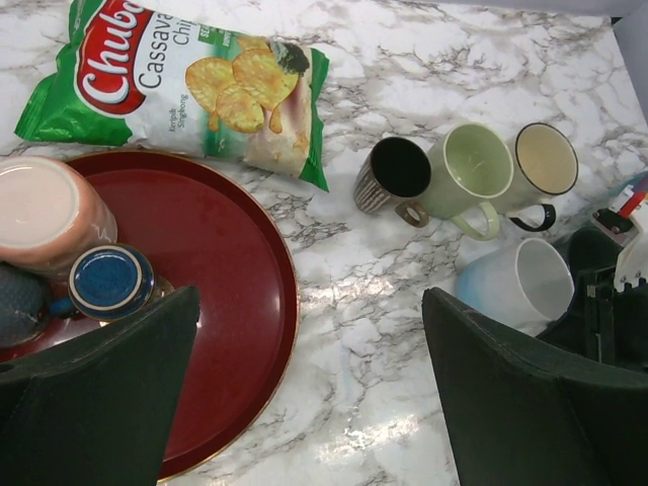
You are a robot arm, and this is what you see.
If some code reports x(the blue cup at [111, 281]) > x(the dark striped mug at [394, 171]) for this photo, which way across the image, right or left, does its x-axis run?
left
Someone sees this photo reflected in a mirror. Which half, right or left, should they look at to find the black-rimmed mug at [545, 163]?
left
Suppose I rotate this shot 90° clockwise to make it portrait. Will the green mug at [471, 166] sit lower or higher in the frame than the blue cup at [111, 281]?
lower
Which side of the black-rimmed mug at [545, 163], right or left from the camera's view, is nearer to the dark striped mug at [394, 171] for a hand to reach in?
left
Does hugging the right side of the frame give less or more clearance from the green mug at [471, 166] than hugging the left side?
less
